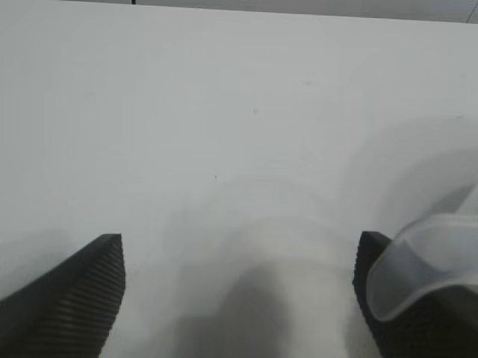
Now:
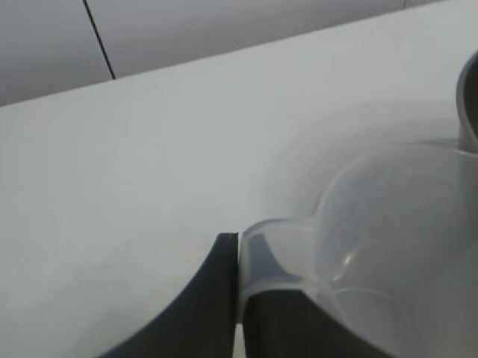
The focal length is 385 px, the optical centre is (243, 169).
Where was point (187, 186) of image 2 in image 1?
[237, 169]
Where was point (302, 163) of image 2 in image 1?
[386, 179]
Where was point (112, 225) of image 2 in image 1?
[132, 195]
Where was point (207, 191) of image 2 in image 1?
[264, 182]
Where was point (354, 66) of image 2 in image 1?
[440, 80]
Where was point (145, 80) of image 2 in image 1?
[190, 24]
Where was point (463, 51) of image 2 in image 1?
out of view
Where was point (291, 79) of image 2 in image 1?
[368, 74]
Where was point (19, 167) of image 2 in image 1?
[10, 82]
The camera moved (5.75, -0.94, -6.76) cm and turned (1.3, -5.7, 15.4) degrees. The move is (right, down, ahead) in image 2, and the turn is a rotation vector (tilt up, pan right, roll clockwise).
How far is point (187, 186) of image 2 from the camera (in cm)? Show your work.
Same point in image 1: (237, 169)
Lens distortion: small
Corrected for the turn = (237, 169) rotated by (-1.3, 5.7, -15.4) degrees = (276, 174)
Disparity in x = 276 − 187 = 89 px
Pixels from centre = 276 − 243 = 33 px
Depth = (focal length × move right − pixels from centre × move ahead) ÷ disparity = (385 × 5.75 − 33 × (-6.76)) ÷ 89 = (2213.75 − (-223.08)) ÷ 89 = 2436.83 ÷ 89 = 27.4 cm
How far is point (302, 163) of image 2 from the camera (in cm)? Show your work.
Same point in image 1: (386, 179)
Lens distortion: small
Corrected for the turn = (386, 179) rotated by (-1.3, 5.7, -15.4) degrees = (429, 143)
Disparity in x = 429 − 302 = 127 px
Pixels from centre = 429 − 243 = 186 px
Depth = (focal length × move right − pixels from centre × move ahead) ÷ disparity = (385 × 5.75 − 186 × (-6.76)) ÷ 127 = (2213.75 − (-1257.36)) ÷ 127 = 3471.11 ÷ 127 = 27.3 cm
